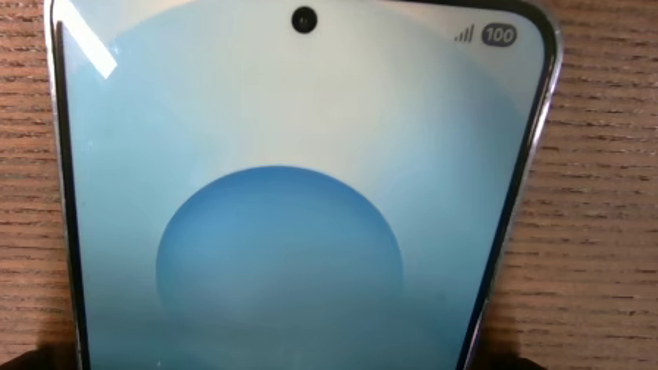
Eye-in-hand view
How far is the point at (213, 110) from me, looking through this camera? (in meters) 0.070 m
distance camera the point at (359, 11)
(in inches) 2.7 in
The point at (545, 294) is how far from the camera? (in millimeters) 95 mm
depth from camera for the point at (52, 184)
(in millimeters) 79 mm
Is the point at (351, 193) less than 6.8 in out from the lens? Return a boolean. True
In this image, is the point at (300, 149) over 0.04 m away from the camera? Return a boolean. True
